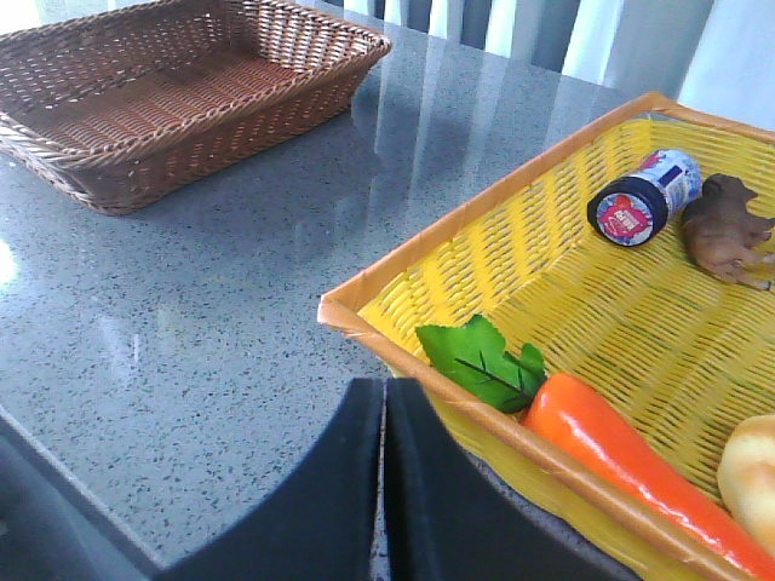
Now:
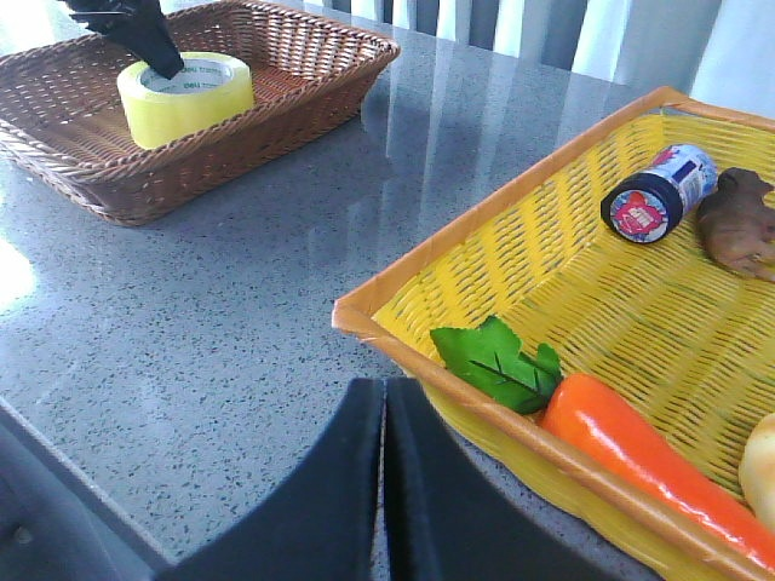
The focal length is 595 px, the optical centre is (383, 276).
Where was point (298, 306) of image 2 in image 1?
[283, 300]
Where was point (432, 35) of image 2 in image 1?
[424, 32]
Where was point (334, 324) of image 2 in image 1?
[320, 320]
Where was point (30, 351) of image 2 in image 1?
[10, 340]
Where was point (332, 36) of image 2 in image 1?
[323, 30]
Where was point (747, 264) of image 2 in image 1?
[729, 269]
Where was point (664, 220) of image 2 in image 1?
[649, 224]
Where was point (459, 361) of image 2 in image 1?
[444, 359]
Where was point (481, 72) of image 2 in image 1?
[472, 70]
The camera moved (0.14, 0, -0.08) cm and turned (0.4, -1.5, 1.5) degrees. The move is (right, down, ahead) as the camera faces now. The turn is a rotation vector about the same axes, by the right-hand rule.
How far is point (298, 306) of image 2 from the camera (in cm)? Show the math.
Same point in image 1: (283, 300)
Lens distortion: small
Without the rotation = (283, 300) rotated by (-0.4, 1.5, -1.5) degrees = (300, 306)
Parallax in x = 300 − 298 = 2 px, too small to triangulate
Depth by eye ≈ 38.6 cm
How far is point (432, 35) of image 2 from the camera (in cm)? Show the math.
Same point in image 1: (424, 32)
Lens distortion: small
Without the rotation = (424, 32) rotated by (-0.4, 1.5, -1.5) degrees = (433, 35)
Parallax in x = 433 − 432 = 1 px, too small to triangulate
Depth by eye ≈ 81.0 cm
